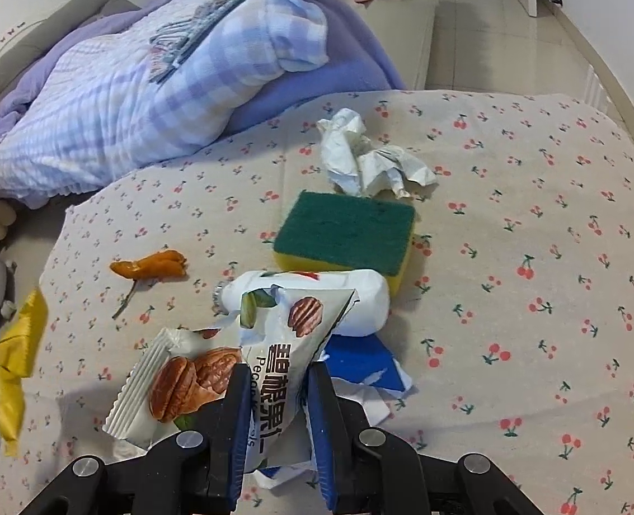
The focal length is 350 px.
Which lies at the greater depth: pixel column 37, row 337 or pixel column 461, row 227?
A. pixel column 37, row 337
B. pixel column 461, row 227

B

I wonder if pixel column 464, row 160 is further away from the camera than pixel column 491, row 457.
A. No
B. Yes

B

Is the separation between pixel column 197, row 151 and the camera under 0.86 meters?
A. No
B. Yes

B

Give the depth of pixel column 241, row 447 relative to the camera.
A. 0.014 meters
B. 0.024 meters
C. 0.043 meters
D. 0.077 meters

D

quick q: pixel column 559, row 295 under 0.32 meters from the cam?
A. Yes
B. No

A

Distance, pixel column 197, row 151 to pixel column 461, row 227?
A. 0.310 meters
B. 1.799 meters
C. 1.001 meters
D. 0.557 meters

A

